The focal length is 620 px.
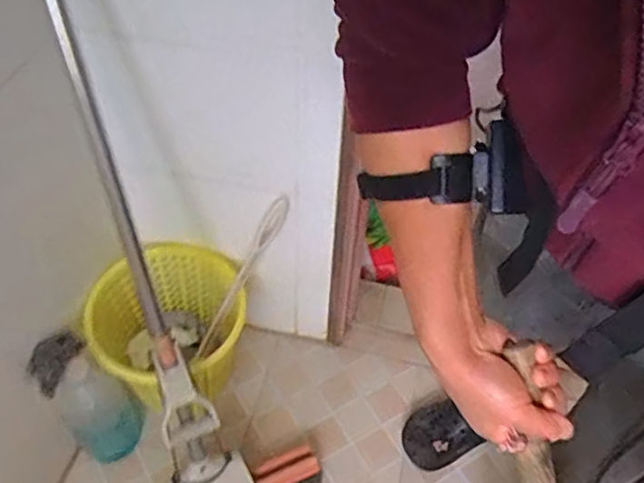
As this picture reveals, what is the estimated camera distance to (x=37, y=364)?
2.896 ft

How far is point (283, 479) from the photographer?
1.06m

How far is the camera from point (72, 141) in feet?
3.02

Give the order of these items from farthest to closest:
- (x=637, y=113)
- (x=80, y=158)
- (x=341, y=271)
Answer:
(x=341, y=271)
(x=80, y=158)
(x=637, y=113)

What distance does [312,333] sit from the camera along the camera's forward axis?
1278 mm

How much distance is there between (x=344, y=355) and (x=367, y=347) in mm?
50

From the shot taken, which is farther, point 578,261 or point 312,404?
point 312,404

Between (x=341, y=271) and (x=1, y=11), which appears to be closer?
(x=1, y=11)

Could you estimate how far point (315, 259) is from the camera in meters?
1.15

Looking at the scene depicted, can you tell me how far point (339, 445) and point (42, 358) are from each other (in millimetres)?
547

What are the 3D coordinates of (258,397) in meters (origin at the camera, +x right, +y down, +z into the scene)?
(-0.124, 0.304, 1.209)

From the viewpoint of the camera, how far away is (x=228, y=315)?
41.98 inches

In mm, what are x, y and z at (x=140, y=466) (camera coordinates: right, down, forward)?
(-328, 406, 1118)

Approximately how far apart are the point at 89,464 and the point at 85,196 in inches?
18.13

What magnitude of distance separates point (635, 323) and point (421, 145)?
19.0 centimetres

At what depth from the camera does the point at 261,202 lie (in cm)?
105.0

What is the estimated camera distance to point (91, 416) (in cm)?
101.0

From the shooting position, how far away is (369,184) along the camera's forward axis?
1.521 ft

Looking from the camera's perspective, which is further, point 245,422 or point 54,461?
point 245,422

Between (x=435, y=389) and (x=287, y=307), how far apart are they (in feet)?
1.10

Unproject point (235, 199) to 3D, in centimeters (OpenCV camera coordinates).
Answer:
(-14.5, -7.1, 104.0)

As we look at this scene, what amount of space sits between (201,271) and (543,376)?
2.596 feet

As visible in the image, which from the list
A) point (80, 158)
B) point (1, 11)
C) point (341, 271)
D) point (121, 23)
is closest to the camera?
point (1, 11)
